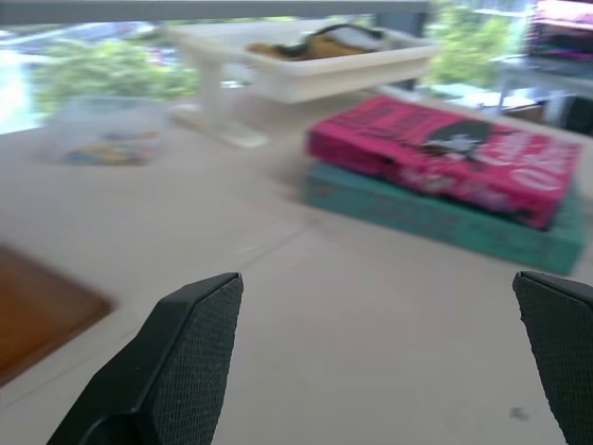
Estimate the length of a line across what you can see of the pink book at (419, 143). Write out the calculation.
True span ≈ 22.5 cm
Edges: (333, 117), (567, 189)
Apparent span = √((567 - 333)² + (189 - 117)²) = 245 px
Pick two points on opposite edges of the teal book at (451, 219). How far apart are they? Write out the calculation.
True span ≈ 21.4 cm
Edges: (326, 209), (584, 231)
Apparent span = √((584 - 326)² + (231 - 209)²) = 259 px
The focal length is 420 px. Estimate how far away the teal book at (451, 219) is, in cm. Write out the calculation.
Distance from the camera = focal length × true span / apparent span = 420 × 21.4 / 259 = 34.7 cm
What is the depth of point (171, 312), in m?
0.07
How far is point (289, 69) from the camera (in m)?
0.45
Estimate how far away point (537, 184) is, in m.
0.33
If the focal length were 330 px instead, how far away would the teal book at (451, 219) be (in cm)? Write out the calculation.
Distance from the camera = focal length × true span / apparent span = 330 × 21.4 / 259 = 27.3 cm
